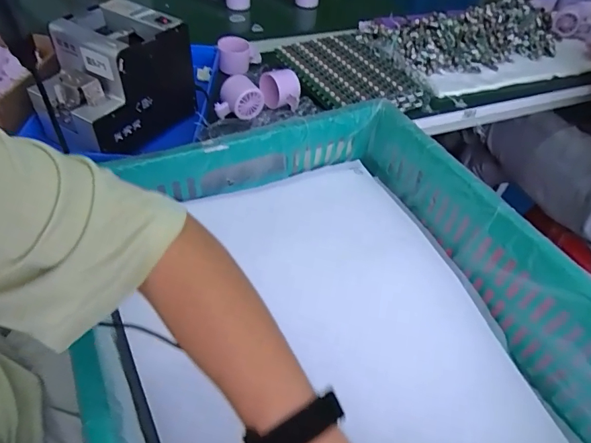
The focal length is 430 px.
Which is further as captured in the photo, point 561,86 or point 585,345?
point 561,86

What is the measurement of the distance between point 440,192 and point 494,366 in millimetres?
224

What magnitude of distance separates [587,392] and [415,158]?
0.34 m

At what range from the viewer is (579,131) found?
3.005 ft

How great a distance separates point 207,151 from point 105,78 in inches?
6.19

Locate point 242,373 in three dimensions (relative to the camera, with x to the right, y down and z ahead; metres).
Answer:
(-0.034, 0.099, 0.281)

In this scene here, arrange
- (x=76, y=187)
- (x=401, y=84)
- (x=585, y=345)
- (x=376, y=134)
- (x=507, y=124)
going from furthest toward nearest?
(x=507, y=124), (x=401, y=84), (x=376, y=134), (x=585, y=345), (x=76, y=187)

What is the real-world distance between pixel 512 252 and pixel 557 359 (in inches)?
4.94

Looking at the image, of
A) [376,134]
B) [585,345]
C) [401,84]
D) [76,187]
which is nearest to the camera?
[76,187]

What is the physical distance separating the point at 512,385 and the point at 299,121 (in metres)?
0.42

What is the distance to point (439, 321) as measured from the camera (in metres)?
0.54

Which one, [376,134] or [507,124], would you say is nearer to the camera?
[376,134]

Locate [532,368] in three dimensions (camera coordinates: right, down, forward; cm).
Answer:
(28.4, 17.6, 51.5)

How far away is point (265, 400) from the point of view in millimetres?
274

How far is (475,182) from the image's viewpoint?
0.53m

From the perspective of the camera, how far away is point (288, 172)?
24.79 inches

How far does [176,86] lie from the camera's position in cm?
61.0

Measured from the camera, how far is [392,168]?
2.125 feet

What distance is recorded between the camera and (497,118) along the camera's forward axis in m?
0.82

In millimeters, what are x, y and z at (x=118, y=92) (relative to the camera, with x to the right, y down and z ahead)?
(-220, -161, 535)

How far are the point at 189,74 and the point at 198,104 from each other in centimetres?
5.0

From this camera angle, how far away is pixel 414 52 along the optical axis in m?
0.81

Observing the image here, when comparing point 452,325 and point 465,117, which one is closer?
point 452,325
